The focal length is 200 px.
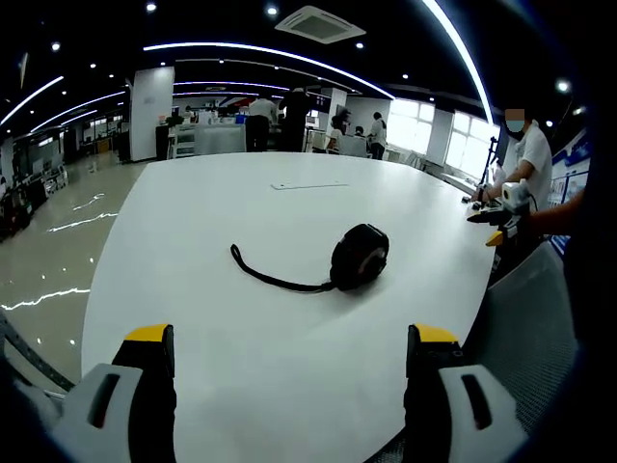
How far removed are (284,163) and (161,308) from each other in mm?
829

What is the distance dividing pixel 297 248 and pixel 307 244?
2.2 cm

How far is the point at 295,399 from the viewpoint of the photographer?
14.3 centimetres

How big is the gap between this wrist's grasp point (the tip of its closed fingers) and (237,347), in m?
0.11

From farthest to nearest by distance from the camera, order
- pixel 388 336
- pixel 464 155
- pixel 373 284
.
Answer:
pixel 464 155 > pixel 373 284 > pixel 388 336

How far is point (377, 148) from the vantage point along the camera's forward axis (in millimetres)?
4155

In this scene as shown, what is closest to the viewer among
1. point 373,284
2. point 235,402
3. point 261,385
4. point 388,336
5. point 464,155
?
point 235,402

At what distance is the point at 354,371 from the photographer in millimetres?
173

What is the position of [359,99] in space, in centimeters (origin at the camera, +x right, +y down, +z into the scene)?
(222.8, -513.4, 623.9)

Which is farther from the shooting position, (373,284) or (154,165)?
(154,165)

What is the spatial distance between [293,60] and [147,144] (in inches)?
173.89

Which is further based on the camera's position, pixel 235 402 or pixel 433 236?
pixel 433 236

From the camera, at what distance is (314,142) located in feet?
13.34

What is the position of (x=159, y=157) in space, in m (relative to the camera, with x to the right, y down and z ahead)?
(-3.378, -1.868, 3.777)

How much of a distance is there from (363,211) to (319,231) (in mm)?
195

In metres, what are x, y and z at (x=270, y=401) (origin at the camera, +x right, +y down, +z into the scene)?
(-0.027, 0.152, 0.139)

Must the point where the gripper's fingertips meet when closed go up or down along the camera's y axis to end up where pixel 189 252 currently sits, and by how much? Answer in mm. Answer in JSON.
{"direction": "up", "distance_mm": 31}

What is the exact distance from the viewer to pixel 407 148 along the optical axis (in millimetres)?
5410

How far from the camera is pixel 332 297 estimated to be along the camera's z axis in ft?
0.87

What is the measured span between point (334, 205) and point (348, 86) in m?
7.12

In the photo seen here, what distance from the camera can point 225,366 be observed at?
0.16 metres

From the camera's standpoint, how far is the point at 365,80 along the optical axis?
4.46m

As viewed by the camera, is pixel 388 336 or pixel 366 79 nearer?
pixel 388 336

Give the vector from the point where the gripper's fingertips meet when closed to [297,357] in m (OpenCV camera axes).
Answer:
(-0.006, 0.068, 0.069)

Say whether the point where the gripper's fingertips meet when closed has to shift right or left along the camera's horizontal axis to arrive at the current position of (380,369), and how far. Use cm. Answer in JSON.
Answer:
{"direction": "right", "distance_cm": 8.4}

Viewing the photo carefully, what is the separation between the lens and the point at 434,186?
1.19 meters

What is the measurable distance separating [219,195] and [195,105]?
22.952ft
